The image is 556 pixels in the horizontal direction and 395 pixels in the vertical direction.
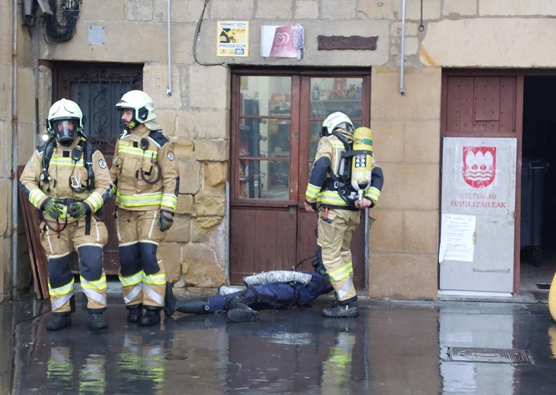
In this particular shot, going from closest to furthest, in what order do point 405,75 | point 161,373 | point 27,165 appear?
1. point 161,373
2. point 27,165
3. point 405,75

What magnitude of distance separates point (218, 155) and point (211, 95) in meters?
0.63

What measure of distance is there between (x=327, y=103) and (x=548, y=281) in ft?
11.1

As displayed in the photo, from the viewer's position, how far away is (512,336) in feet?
24.5

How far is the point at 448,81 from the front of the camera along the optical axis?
888cm

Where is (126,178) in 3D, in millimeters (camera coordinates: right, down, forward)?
(-1355, -170, 7580)

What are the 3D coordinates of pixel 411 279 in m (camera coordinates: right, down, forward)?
(1.37, 0.84, 8.78)

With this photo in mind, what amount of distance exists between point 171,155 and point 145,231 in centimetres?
72

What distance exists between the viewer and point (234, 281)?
914 centimetres

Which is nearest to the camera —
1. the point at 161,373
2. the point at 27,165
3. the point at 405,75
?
the point at 161,373

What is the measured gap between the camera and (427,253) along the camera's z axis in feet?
28.7

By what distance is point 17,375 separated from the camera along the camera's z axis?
6073 millimetres

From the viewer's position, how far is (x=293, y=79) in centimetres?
897

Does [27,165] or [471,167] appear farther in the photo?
[471,167]

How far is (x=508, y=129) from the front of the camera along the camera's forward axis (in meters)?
8.83

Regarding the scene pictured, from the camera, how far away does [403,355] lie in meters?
6.78

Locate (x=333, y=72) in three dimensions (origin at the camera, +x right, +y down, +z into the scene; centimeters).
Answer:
(58, -131, 892)

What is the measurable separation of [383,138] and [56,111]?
132 inches

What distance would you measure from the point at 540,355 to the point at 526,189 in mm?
4484

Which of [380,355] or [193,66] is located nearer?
[380,355]

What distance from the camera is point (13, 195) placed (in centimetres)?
854

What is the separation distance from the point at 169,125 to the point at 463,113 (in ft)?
10.1

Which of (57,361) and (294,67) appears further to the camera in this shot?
(294,67)
